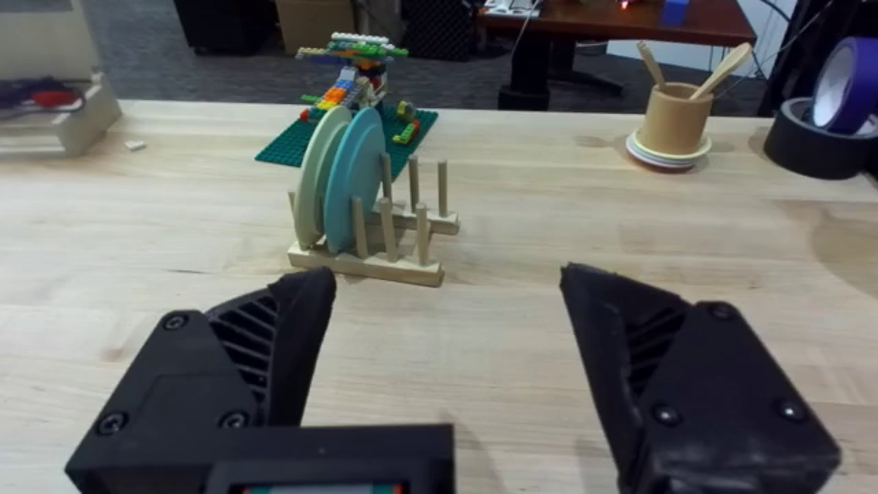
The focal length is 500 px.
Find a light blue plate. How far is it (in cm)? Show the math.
Location: (354, 177)
Opposite edges: (335, 251), (374, 108)
Apparent size = √((374 - 335)² + (251 - 108)²) = 148 px
Physical size ≈ 11.3 cm
Distance from the camera = focal length × physical size / apparent size = 500 × 11.3 / 148 = 38.2 cm
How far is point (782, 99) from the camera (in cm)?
224.3
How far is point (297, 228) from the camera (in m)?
0.376
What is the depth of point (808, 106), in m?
0.550
